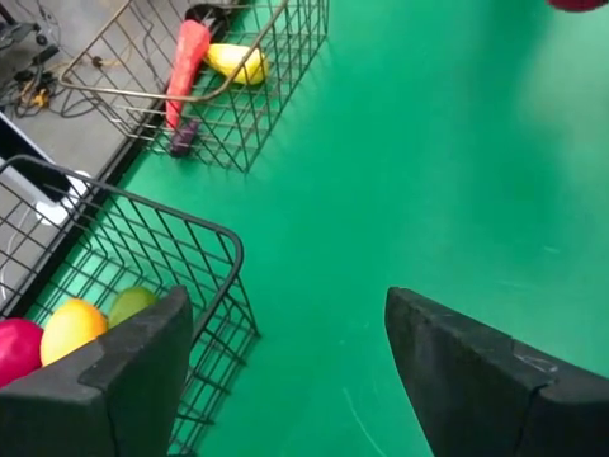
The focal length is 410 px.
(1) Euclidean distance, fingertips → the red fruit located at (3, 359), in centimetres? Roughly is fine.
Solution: Approximately 33 centimetres
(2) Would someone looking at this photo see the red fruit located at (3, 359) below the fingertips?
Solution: Yes
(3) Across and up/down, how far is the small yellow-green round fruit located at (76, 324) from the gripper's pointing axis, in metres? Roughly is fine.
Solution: Left: 0.16 metres, then down: 0.13 metres
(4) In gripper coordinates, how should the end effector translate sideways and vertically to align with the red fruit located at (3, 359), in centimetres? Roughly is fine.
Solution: Left: 22 centimetres, then down: 16 centimetres
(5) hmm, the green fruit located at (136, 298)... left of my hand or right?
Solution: Left
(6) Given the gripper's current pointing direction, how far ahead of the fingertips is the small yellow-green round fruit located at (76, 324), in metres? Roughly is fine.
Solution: Approximately 0.20 metres
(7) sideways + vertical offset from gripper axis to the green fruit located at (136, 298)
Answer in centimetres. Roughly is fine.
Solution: Left: 11 centimetres, then down: 12 centimetres
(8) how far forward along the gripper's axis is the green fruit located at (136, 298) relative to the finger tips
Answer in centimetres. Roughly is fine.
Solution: Approximately 22 centimetres
